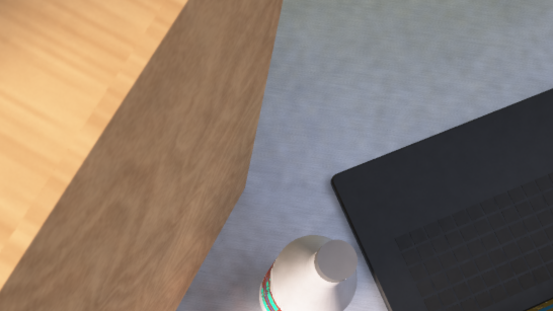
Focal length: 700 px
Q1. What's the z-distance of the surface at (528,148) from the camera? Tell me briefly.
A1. Maybe 874 millimetres.

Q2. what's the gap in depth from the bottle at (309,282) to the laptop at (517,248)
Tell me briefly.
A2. 258 millimetres farther.

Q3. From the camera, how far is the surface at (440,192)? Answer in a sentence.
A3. Its depth is about 847 millimetres.

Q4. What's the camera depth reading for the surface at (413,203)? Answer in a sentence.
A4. The depth is 841 millimetres.

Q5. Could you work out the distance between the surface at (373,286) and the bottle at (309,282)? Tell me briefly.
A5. Best guess: 262 millimetres.

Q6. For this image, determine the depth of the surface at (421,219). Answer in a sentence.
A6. That's 836 millimetres.

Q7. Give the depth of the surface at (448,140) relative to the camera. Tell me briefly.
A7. Close to 867 millimetres.

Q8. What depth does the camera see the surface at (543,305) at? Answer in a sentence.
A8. The depth is 804 millimetres.

